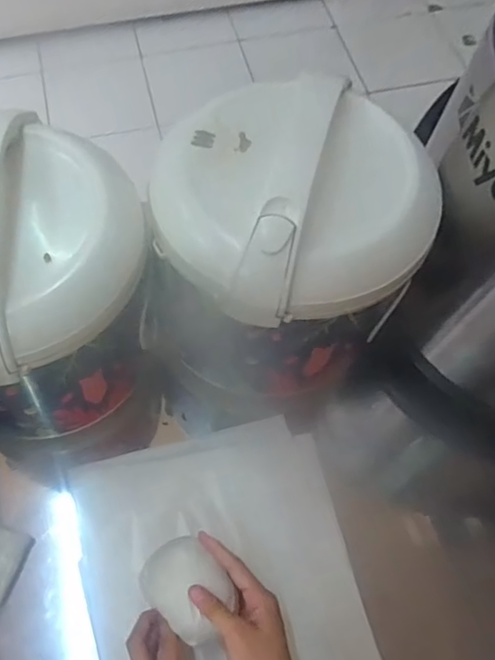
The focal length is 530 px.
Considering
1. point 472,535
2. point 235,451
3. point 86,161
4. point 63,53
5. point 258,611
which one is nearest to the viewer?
point 258,611

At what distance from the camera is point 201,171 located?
469mm

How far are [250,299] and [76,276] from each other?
0.138m

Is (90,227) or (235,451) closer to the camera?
(90,227)

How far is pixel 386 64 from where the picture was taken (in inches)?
88.53

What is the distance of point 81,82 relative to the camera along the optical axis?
2.107 metres

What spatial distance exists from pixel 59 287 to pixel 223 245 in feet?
0.451

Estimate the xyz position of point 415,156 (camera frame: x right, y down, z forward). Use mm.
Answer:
(133, -141, 493)

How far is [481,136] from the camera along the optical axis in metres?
0.458

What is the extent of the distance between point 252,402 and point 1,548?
0.314 meters

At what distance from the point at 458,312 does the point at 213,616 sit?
1.208ft

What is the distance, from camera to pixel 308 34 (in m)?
2.327

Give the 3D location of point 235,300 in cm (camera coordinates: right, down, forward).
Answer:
(-1.4, -2.1, 42.9)

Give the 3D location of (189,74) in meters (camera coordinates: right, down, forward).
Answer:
(-0.253, -0.978, 2.172)

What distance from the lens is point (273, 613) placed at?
0.415 metres

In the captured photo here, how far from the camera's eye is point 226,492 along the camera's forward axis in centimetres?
54.8

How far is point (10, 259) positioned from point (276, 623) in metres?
0.354

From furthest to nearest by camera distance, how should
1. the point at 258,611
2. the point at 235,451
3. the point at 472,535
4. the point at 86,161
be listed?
the point at 472,535
the point at 235,451
the point at 86,161
the point at 258,611

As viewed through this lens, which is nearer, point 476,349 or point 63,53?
point 476,349

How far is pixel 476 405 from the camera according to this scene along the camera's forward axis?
1.949 feet

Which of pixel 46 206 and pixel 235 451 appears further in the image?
pixel 235 451

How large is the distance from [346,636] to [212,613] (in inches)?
6.07

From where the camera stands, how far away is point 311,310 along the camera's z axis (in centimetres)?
44.0
